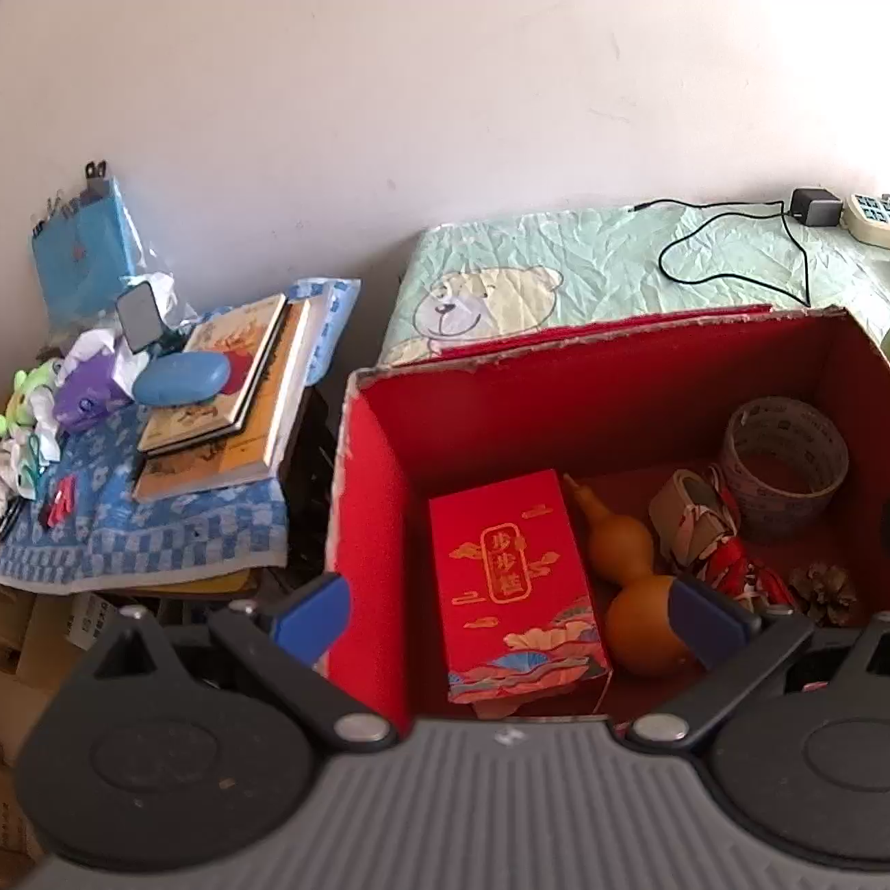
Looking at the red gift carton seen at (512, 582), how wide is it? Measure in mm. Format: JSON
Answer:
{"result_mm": 80}
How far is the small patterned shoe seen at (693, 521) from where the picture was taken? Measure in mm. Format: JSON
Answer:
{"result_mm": 281}
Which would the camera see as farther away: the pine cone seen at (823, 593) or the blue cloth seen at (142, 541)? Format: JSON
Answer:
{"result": "blue cloth"}
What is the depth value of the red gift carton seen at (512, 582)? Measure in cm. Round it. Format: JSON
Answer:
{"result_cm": 27}
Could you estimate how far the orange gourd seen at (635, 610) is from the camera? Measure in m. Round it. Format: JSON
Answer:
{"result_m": 0.25}
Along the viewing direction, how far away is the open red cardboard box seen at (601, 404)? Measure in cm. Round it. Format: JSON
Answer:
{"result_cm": 30}
